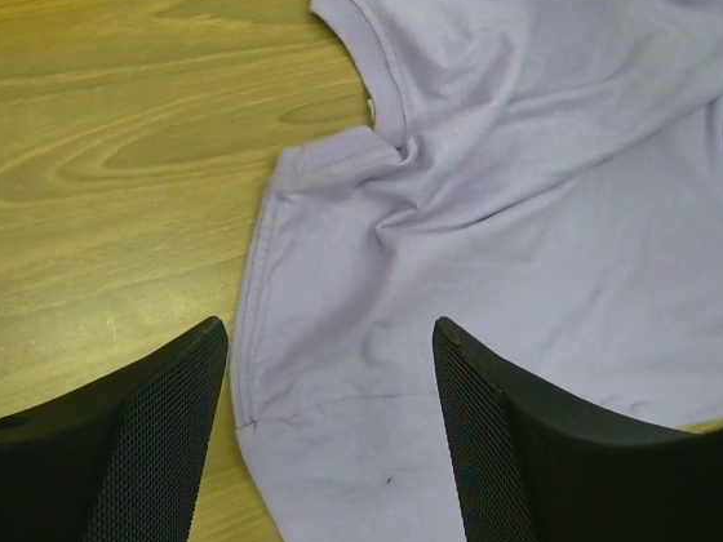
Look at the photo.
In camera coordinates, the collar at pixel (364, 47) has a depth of 29.9 cm.
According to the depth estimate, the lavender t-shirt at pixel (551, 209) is 31.9 cm from the camera.
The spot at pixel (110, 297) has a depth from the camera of 25.1 cm.
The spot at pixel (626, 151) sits 34.0 cm from the camera.
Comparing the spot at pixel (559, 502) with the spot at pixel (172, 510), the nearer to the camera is the spot at pixel (559, 502).
